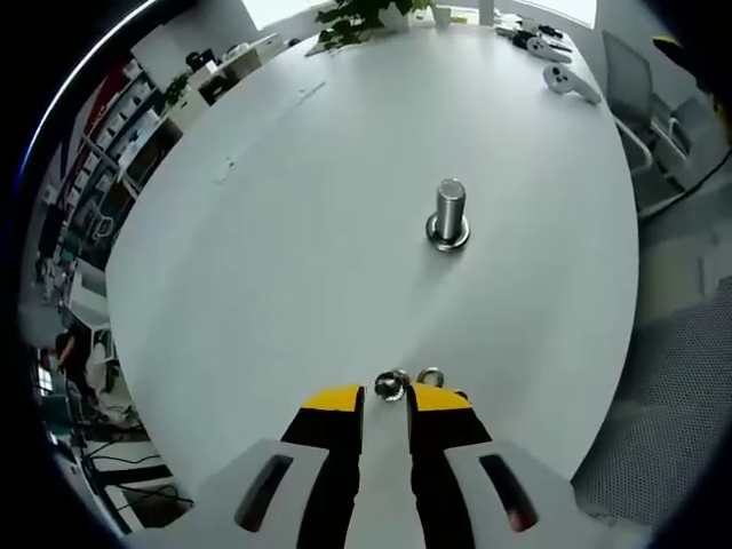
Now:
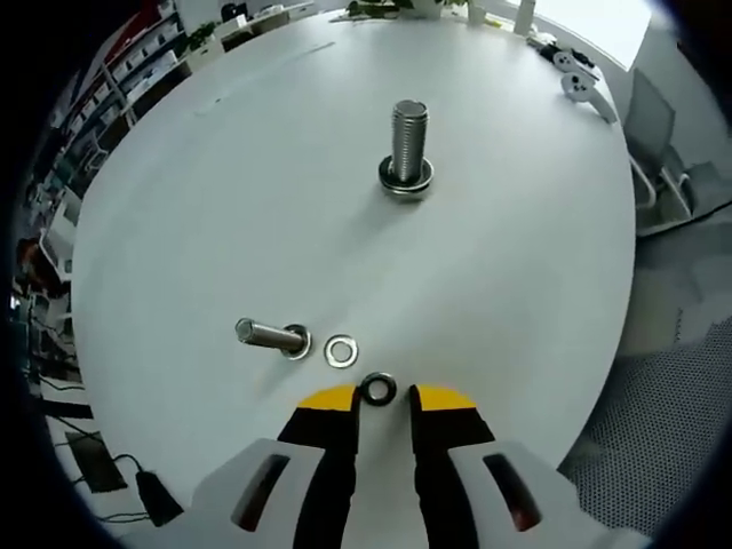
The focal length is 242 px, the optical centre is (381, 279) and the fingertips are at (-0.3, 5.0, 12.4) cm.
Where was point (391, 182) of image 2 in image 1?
[437, 240]
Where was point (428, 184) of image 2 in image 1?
[467, 237]
